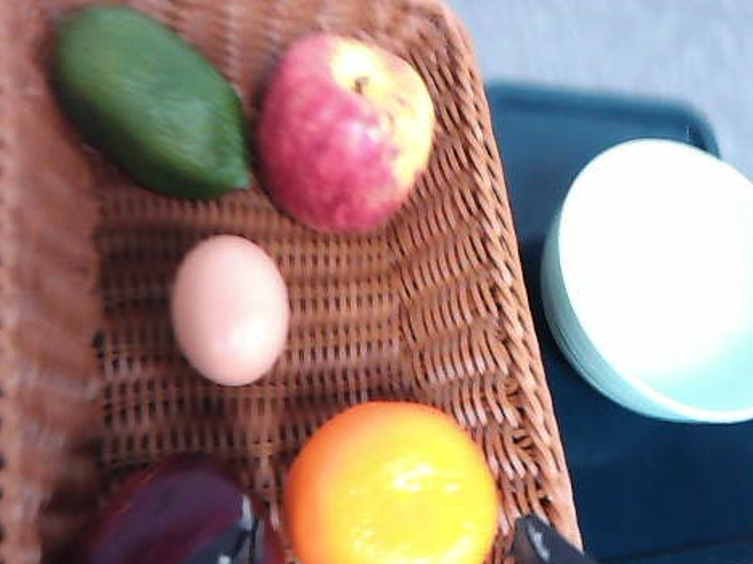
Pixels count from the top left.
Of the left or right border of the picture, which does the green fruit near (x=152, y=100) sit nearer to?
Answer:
Left.
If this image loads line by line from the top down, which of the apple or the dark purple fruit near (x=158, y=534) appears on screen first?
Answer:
The apple.
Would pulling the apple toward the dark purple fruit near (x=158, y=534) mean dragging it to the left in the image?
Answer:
Yes.
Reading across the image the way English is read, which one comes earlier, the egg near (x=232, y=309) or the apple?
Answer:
The egg.
